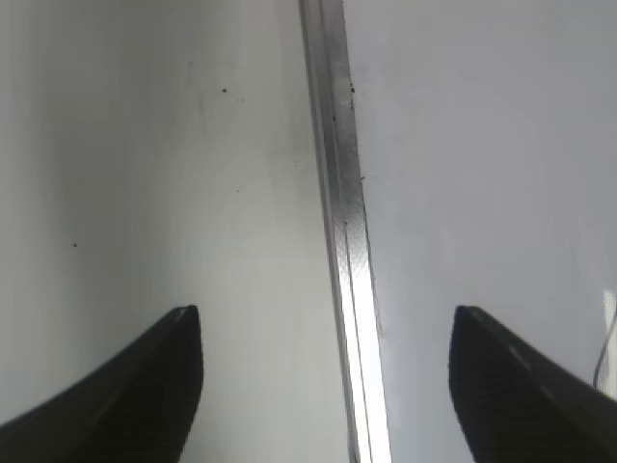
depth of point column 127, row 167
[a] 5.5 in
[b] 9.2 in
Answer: [b]
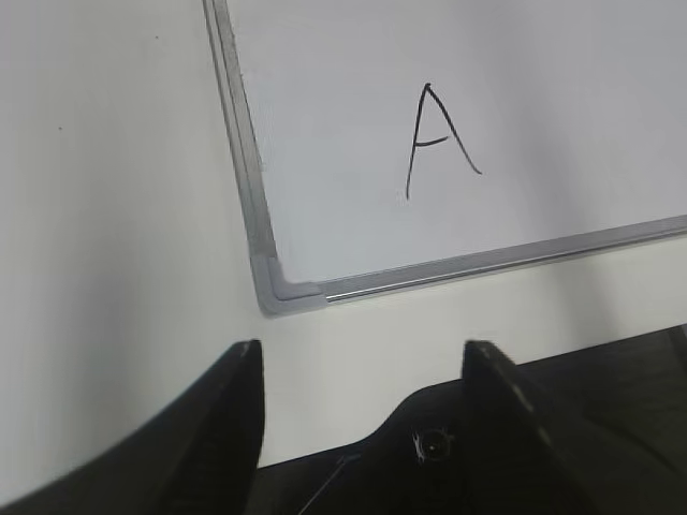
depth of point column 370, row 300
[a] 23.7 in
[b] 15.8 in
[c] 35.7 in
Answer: [b]
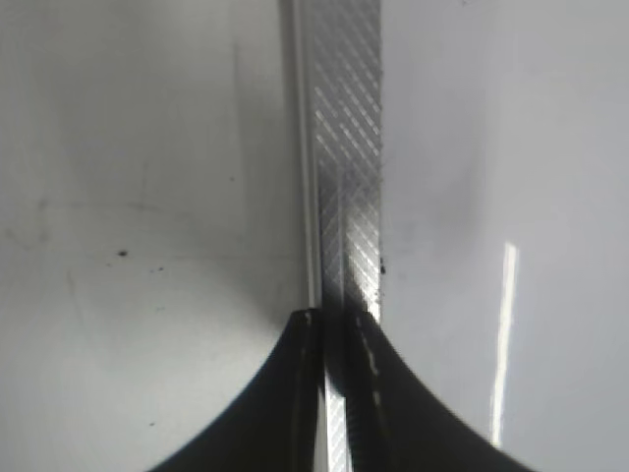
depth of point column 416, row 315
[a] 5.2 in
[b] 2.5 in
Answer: [a]
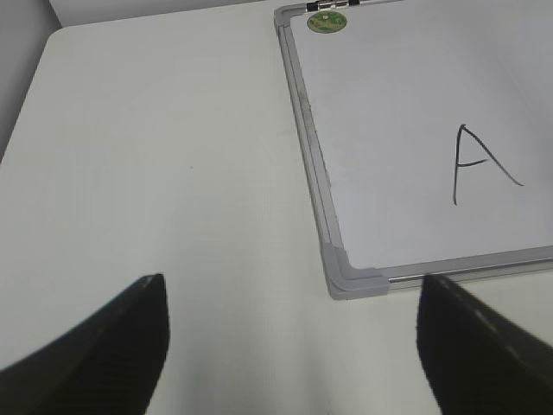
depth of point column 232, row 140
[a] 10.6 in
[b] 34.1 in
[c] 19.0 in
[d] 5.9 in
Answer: [c]
